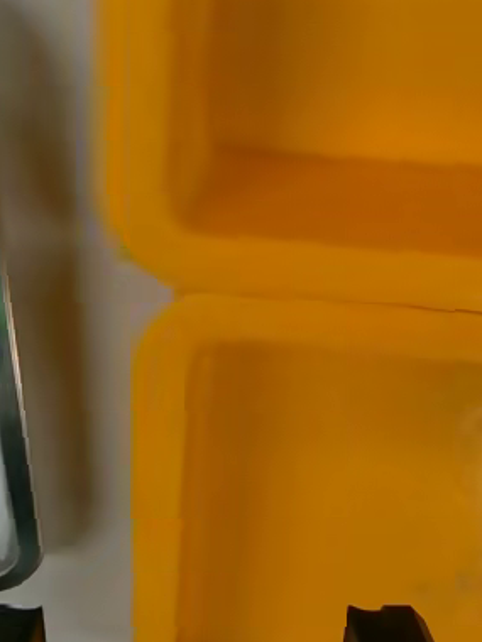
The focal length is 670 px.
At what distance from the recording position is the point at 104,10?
145 mm

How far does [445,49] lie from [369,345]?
9.6cm

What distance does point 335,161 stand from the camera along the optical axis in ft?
0.725

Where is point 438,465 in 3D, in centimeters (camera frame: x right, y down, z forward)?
(8.2, 6.0, 28.3)

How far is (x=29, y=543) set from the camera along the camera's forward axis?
27.9 centimetres

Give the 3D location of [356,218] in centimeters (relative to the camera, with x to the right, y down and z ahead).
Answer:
(3.1, -2.8, 18.5)

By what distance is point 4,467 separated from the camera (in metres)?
0.258

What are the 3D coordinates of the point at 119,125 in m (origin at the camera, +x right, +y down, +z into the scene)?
(-0.029, -0.047, 0.156)

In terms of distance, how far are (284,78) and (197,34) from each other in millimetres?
31

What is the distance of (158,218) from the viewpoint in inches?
6.55

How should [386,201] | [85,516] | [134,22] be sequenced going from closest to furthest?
[134,22] < [386,201] < [85,516]

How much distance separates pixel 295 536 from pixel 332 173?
0.570ft

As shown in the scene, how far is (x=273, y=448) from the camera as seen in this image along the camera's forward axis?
28.3 cm

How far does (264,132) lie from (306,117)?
1.4 centimetres

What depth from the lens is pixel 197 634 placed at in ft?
1.135

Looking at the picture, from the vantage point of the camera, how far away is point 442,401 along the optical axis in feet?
0.876

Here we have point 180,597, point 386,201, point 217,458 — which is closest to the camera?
point 386,201

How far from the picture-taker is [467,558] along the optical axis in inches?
12.15

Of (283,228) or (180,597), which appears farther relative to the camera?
(180,597)

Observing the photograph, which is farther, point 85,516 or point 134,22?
point 85,516

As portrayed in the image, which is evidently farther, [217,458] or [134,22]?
[217,458]

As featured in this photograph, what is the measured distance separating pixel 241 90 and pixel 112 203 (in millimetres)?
72

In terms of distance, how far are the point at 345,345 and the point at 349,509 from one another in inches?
5.49
